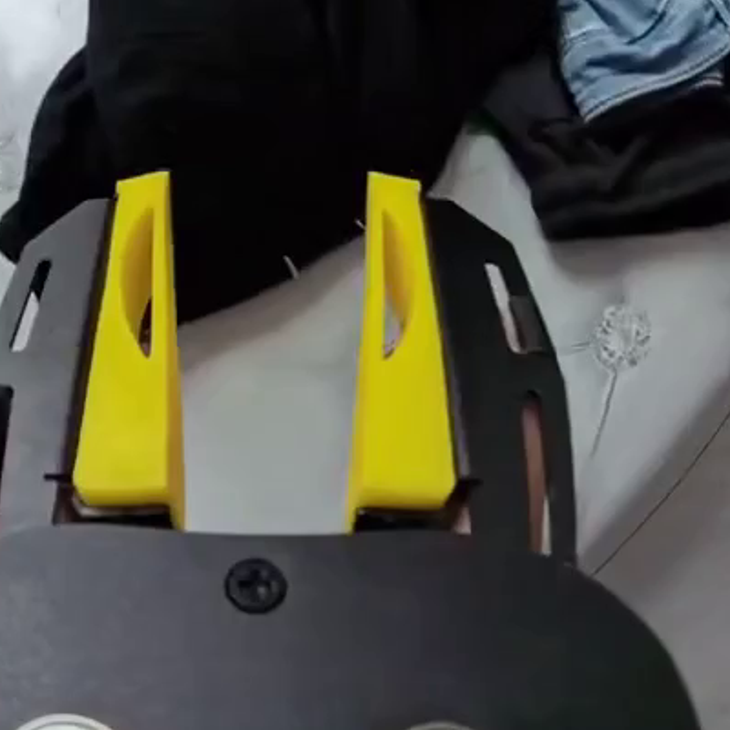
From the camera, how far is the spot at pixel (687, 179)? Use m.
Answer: around 0.222 meters
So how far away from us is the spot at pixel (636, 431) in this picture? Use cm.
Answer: around 24.8 centimeters
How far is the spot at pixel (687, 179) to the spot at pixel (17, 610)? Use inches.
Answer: around 11.2 inches
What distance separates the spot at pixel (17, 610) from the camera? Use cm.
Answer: around 4.7 centimeters
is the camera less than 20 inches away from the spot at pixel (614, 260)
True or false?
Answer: true
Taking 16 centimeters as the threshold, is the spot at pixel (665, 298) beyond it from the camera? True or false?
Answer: true
